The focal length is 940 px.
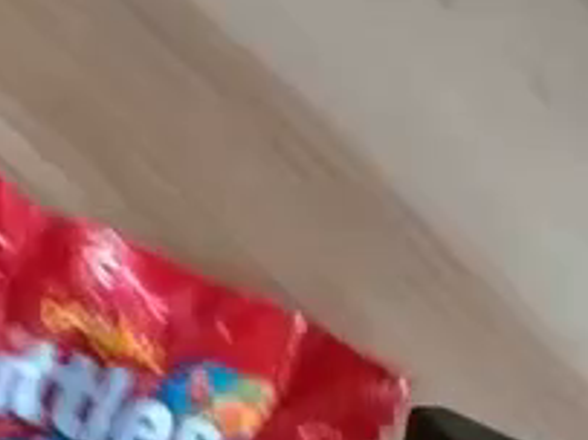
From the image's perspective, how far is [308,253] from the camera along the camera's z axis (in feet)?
0.501

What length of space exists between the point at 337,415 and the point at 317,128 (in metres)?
0.047

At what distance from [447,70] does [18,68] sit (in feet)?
0.214

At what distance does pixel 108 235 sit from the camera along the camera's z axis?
0.467ft

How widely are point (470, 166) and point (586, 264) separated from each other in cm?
2.7

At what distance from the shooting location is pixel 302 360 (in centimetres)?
15.4

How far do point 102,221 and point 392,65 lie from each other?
50 millimetres

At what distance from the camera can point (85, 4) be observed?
0.444 feet

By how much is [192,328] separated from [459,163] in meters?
0.049

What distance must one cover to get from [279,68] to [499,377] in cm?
6.5

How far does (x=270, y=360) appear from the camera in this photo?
5.96 inches

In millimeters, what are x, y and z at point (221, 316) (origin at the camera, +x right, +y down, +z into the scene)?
(-12, 15, 148)

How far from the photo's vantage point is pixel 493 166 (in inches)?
6.22

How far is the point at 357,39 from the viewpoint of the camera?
14.7 centimetres

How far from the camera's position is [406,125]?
0.500 feet

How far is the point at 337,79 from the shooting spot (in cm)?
14.8

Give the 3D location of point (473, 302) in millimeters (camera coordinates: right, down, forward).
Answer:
(28, 14, 162)

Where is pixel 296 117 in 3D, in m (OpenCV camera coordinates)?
(0.000, -0.016, 0.147)
